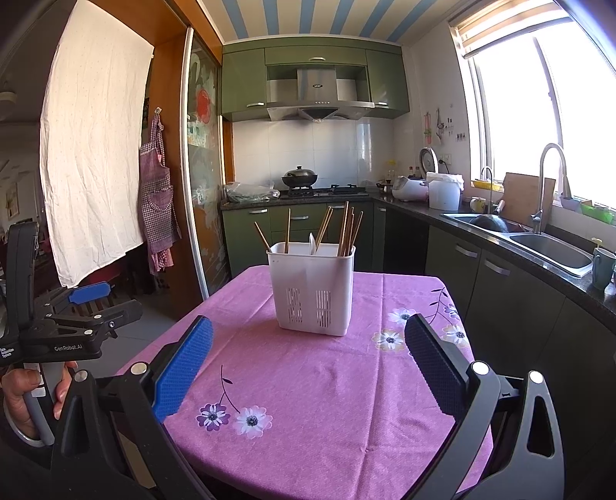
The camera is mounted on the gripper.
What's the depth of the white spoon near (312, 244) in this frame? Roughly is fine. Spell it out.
Seventeen inches.
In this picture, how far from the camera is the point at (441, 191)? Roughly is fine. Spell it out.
Forty-seven inches.
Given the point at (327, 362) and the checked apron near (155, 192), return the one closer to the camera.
The point at (327, 362).
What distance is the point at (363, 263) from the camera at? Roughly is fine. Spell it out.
Eighty-three inches.
